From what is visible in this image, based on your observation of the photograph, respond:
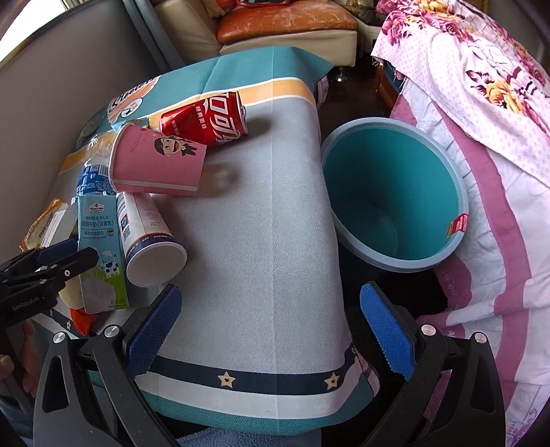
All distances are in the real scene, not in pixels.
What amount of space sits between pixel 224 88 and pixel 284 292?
306 mm

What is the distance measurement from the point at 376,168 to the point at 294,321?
332mm

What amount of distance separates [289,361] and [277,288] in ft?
0.206

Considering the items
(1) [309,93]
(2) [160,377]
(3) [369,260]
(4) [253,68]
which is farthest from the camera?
(4) [253,68]

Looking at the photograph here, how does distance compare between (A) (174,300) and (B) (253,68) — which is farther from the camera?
(B) (253,68)

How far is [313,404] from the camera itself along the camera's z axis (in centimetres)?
13.0

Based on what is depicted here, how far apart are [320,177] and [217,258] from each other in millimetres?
125

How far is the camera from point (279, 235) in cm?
18.9

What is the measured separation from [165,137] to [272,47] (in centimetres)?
33.3

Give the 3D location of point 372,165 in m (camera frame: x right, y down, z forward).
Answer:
(0.183, -0.109, 0.371)

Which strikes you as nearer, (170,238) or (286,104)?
(170,238)

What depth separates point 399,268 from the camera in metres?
0.209

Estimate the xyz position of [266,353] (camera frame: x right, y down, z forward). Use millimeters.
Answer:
(-6, 105, 154)

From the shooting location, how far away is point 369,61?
95.7cm

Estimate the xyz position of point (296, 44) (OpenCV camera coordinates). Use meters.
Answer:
(0.100, -0.790, 0.718)

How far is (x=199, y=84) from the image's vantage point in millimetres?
310

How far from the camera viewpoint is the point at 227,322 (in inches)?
6.59

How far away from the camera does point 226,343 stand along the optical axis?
16.1cm

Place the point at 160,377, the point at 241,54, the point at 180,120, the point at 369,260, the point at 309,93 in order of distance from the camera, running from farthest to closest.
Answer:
the point at 241,54 → the point at 309,93 → the point at 369,260 → the point at 180,120 → the point at 160,377

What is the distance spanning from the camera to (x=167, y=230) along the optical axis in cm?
17.9

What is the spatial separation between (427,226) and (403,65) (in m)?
0.392

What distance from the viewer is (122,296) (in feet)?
0.537

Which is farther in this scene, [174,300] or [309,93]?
[309,93]
